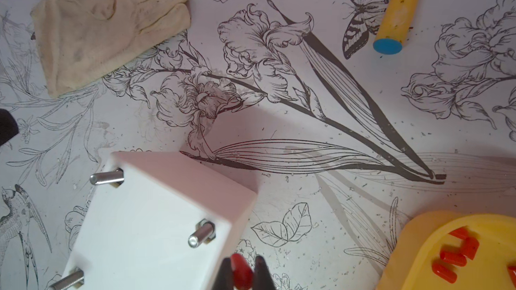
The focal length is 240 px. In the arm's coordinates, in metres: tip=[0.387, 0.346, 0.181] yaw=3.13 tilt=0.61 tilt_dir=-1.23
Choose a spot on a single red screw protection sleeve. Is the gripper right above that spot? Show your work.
Single red screw protection sleeve: pixel (241, 273)
Going straight down, the gripper lands at: (279, 204)
Gap right in the picture: about 0.002 m
Gap up in the picture: about 0.004 m
Picture right, in the arm's axes = (cos(yaw), sin(yaw)) = (cos(3.13), sin(3.13)) = (-1.000, 0.012)
Picture up, in the arm's axes = (-sin(yaw), cos(yaw)) = (-0.012, -1.000)
Move = gap right * picture right + gap up * picture up = 0.002 * (-1.000, 0.012) + 0.004 * (-0.012, -1.000) = (-0.002, -0.004) m
New position = tip + move = (0.387, 0.346) + (-0.002, -0.004) = (0.385, 0.342) m
Distance to move = sqrt((-0.002)^2 + (-0.004)^2) = 0.004 m
Lined up (within 0.02 m)? 0.004 < 0.02, so yes
